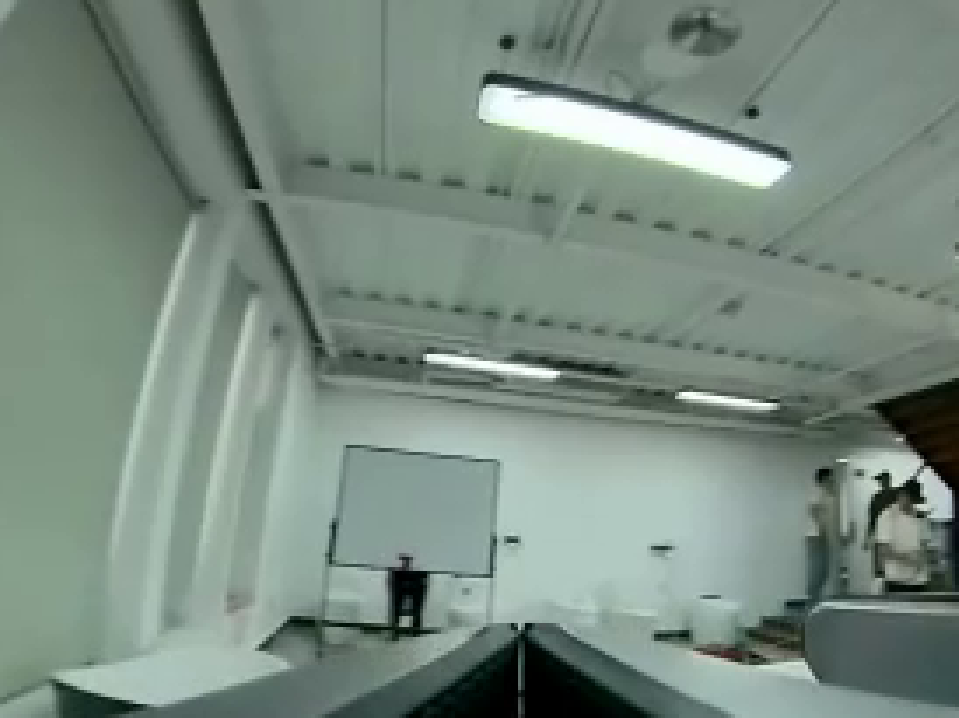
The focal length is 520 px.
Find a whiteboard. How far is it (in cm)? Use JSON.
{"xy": [414, 516], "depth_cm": 381.9}
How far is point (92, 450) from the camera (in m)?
1.653
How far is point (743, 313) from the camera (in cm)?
387.4
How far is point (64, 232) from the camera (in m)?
1.354
